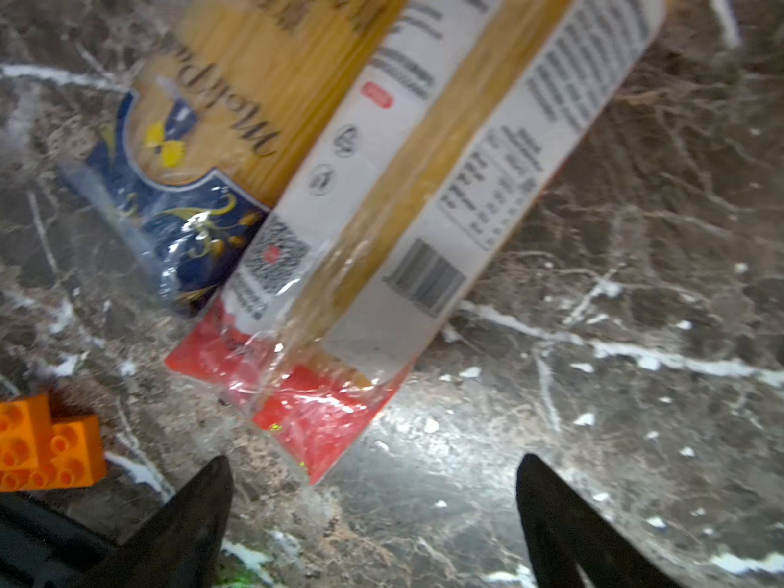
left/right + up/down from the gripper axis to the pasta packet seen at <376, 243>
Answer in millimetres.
right by 1 mm; up by 48 mm
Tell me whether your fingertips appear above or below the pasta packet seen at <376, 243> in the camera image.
below
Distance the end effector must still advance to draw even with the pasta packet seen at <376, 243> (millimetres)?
46 mm
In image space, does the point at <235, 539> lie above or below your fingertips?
below
